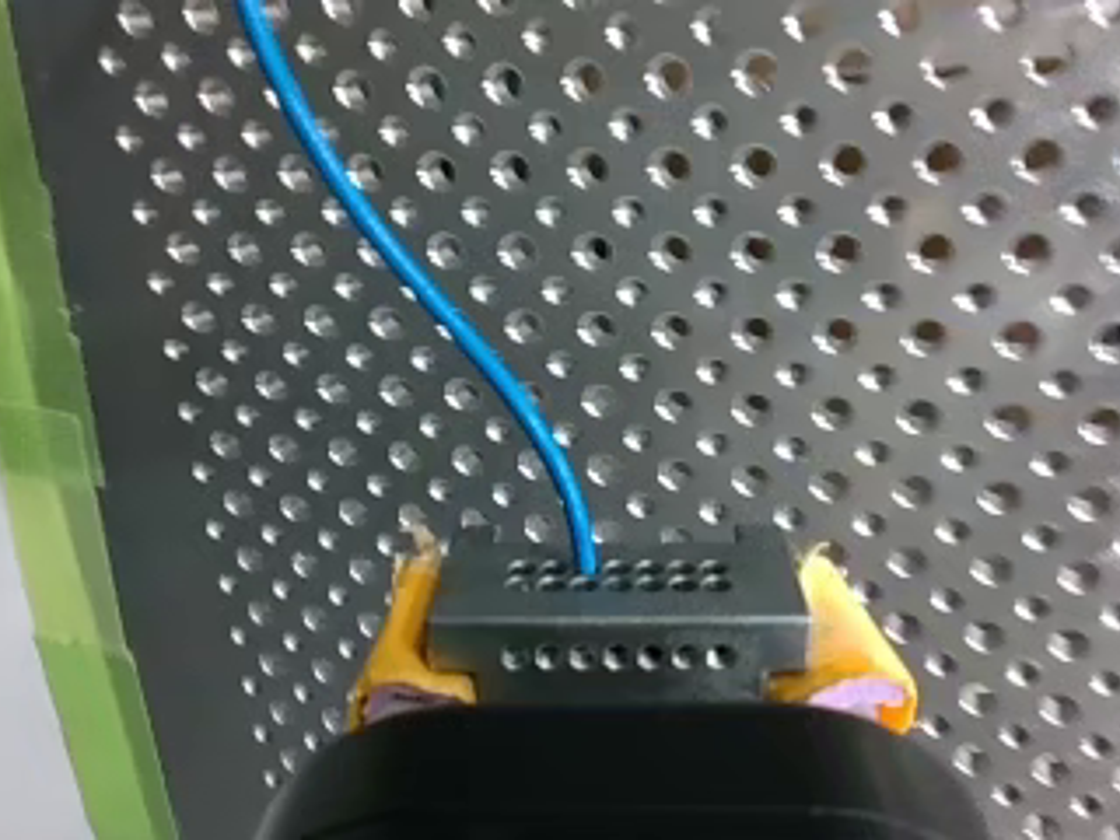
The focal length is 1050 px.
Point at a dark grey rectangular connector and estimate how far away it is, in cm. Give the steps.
Location: (663, 631)
Endpoints: (432, 616), (806, 616)
Apparent size = 806 − 432 = 374 px
Real size ≈ 4.0 cm
Depth = focal length × real size / apparent size = 1050 × 4.0 / 374 = 11.2 cm
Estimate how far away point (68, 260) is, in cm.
31.0
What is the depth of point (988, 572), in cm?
26.8
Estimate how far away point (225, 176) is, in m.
0.285
